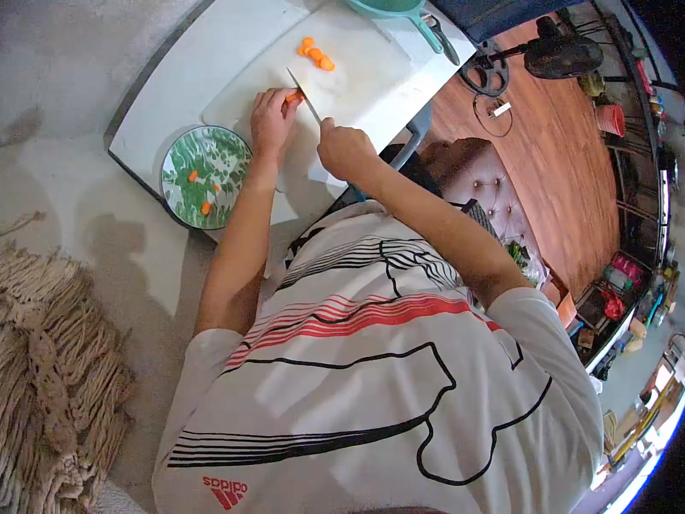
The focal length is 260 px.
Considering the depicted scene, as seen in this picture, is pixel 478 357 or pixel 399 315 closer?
pixel 478 357

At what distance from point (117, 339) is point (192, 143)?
402mm

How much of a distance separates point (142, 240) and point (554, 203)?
2.416 metres

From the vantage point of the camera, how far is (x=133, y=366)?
21.0 cm

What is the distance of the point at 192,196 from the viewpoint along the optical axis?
487 mm

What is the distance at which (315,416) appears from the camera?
0.164 metres

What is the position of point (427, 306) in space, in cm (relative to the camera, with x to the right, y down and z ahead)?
(7.8, 4.4, 22.8)

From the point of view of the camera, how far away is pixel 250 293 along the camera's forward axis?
0.354 metres

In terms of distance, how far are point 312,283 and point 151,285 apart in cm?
29.9

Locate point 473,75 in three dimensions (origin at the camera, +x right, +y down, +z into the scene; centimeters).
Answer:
(82.8, -105.8, 114.8)

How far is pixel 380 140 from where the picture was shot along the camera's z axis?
0.512m

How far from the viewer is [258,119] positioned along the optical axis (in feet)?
1.283

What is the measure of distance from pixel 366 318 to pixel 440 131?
1465 mm

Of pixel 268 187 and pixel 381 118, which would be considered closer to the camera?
pixel 268 187

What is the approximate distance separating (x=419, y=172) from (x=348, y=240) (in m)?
0.947

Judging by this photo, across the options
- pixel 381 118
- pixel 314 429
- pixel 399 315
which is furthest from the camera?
pixel 381 118

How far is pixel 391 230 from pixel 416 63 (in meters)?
0.407

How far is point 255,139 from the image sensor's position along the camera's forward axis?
1.337 ft

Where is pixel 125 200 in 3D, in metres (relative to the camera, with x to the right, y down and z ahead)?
(-0.445, -0.118, 0.399)

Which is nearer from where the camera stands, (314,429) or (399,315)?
(314,429)

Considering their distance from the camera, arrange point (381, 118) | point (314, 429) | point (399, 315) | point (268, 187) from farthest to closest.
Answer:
point (381, 118)
point (268, 187)
point (399, 315)
point (314, 429)

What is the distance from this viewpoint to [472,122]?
1.291 metres

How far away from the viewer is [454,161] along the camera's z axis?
1034 mm
